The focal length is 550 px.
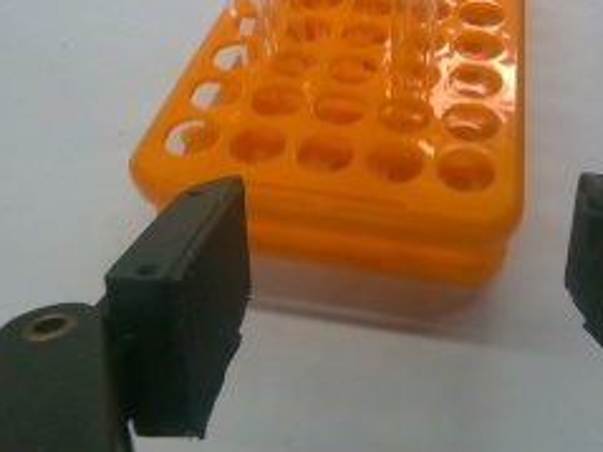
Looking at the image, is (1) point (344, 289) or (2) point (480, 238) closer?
(2) point (480, 238)

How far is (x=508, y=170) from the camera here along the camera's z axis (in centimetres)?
16.4

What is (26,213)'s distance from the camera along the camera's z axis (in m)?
0.237

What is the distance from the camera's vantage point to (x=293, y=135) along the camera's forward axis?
182 mm

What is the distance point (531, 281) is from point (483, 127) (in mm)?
60

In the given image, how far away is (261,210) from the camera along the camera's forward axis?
17.5 cm

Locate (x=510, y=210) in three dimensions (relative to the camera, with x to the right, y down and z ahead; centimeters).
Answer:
(6.2, -0.4, 15.6)

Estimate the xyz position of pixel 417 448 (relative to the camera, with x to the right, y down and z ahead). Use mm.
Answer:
(35, 67, 162)

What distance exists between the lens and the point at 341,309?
7.65 inches

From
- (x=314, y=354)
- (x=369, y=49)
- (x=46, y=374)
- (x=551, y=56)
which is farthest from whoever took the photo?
(x=551, y=56)

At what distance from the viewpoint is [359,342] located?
7.31 inches

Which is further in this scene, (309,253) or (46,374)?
(309,253)

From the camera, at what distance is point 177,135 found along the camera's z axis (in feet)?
0.634

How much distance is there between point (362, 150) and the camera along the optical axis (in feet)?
0.575

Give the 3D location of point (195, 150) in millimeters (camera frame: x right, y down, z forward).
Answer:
(-34, -25, 185)

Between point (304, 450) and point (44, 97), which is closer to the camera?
point (304, 450)

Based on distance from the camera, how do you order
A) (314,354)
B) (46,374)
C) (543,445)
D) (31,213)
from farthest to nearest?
(31,213)
(314,354)
(543,445)
(46,374)

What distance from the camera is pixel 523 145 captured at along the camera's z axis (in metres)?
0.173

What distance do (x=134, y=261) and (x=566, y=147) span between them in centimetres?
21.7

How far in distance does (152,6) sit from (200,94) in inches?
6.26

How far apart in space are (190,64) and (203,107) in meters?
0.026

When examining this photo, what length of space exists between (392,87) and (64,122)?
0.162 meters

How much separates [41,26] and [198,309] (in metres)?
0.306
